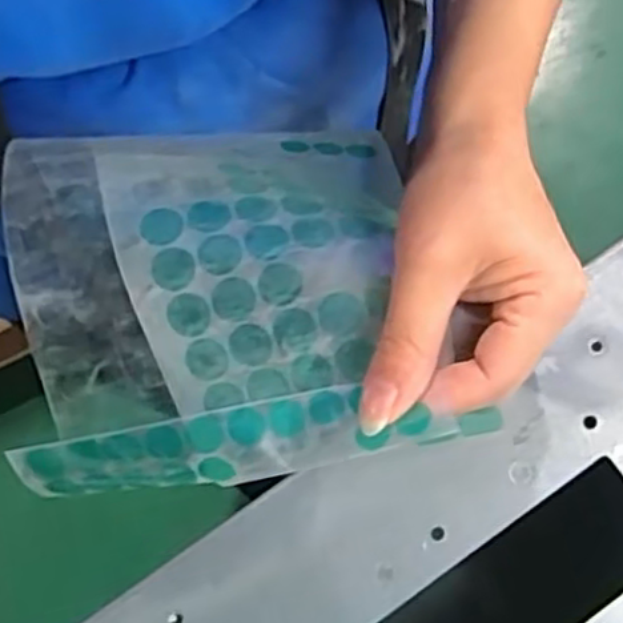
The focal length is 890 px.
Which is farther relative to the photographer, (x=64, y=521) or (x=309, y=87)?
(x=64, y=521)

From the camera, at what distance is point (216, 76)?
0.391 metres

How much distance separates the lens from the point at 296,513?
0.316 meters

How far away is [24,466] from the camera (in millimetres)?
291

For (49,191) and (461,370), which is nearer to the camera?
(461,370)

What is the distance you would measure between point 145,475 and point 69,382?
0.152 ft

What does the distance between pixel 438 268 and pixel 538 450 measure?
91 mm

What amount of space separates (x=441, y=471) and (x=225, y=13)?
17.8 cm

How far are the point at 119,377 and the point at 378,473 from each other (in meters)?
0.096

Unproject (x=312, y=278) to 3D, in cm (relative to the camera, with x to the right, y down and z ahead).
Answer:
(0.1, -1.0, 29.5)

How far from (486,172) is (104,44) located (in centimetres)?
13.0

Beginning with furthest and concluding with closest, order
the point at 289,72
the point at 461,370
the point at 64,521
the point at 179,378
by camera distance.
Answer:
the point at 64,521
the point at 289,72
the point at 179,378
the point at 461,370

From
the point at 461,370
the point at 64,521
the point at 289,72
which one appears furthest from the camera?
the point at 64,521

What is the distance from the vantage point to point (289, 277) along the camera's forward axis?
296 mm

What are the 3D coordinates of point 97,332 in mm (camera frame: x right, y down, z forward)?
(-70, 7, 308)

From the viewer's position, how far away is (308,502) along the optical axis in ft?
1.038

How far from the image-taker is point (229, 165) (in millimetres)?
336

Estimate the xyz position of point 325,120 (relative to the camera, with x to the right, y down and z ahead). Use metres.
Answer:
(0.008, -0.090, 0.429)

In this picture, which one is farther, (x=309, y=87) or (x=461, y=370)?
(x=309, y=87)

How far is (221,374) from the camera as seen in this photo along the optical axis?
0.302 meters

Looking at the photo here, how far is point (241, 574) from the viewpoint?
1.033ft

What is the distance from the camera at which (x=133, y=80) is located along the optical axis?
15.05 inches
